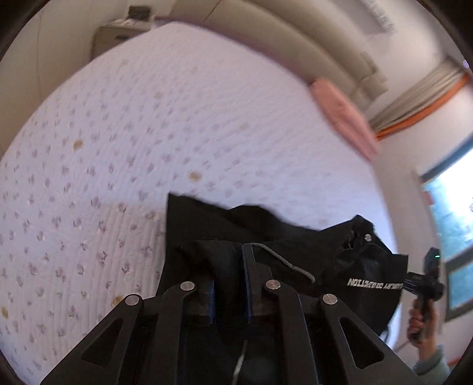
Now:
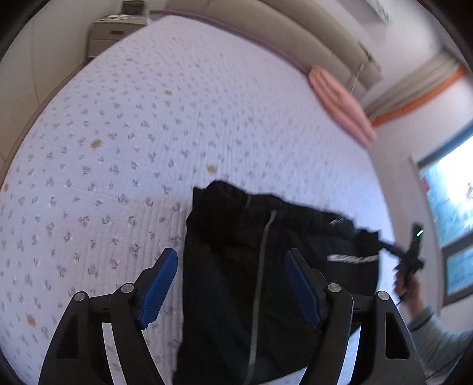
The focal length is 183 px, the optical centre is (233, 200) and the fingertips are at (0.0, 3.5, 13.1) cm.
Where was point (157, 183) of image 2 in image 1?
[133, 188]
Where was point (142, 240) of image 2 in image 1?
[110, 247]
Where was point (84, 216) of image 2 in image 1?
[57, 217]
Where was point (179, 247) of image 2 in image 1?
[149, 259]
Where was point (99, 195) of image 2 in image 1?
[73, 196]
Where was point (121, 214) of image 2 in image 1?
[92, 218]
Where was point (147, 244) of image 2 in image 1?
[115, 253]
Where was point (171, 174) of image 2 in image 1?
[148, 180]
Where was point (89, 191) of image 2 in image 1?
[64, 192]
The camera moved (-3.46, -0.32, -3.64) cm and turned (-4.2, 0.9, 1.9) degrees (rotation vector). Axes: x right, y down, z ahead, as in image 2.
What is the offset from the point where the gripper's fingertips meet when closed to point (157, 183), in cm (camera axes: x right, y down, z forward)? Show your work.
In image 1: (133, 188)
Lens distortion: too large to triangulate
Estimated depth ≈ 28.8 cm
Right of the camera ≈ -12.7 cm
Down from the camera ≈ -2.9 cm
From the fingertips = (right, down, depth) − fingertips = (-12.7, -2.9, 28.8) − (0.0, 3.5, 13.1) = (-12.7, -6.4, 15.7) cm
Would closing now pinch that exact spot? no
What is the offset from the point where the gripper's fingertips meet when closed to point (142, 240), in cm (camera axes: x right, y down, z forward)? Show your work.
In image 1: (110, 247)
Lens distortion: too large to triangulate
Estimated depth ≈ 24.2 cm
Right of the camera ≈ -13.5 cm
Down from the camera ≈ 5.8 cm
From the fingertips = (right, down, depth) − fingertips = (-13.5, 5.8, 24.2) − (0.0, 3.5, 13.1) = (-13.5, 2.3, 11.1) cm
Would closing now pinch that exact spot? no
